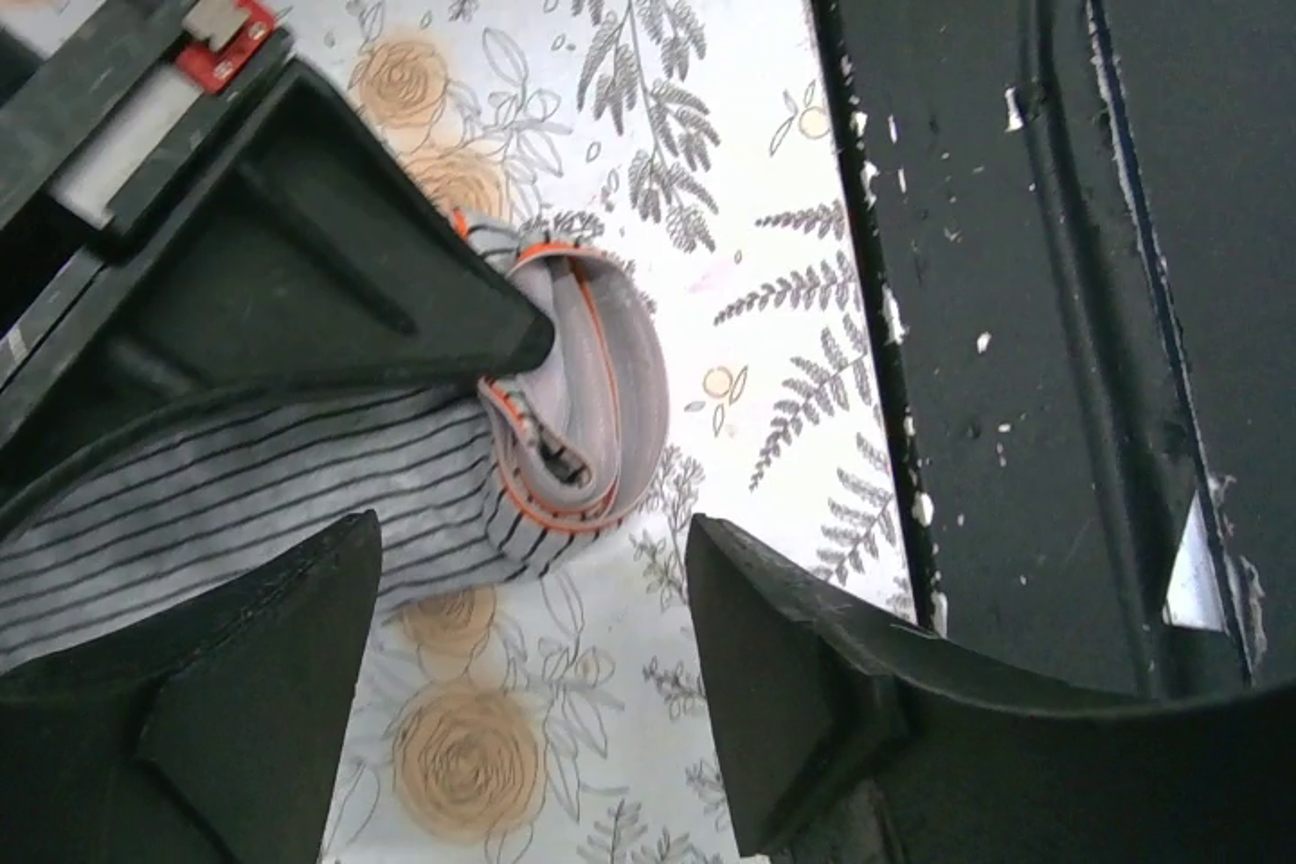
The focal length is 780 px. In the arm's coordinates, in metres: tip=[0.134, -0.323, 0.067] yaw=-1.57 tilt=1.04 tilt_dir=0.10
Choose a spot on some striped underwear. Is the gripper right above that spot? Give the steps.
Striped underwear: at (497, 477)
Spot straight below the gripper: (557, 543)
Error right in the picture ≈ -0.013 m
Error up in the picture ≈ 0.016 m
Picture right, in the arm's axes = (cos(yaw), sin(yaw)) = (cos(-1.57), sin(-1.57)) = (0.001, -1.000)
Picture up, in the arm's axes = (-sin(yaw), cos(yaw)) = (1.000, 0.001)
Move = error right × picture right + error up × picture up = -0.013 × (0.001, -1.000) + 0.016 × (1.000, 0.001) = (0.016, 0.013) m
Target = tip + move = (0.134, -0.323) + (0.016, 0.013) = (0.150, -0.310) m
Length of the move = √(0.016² + 0.013²) = 0.021 m
Lined up (within 0.02 m)? 0.021 ≥ 0.02, so no
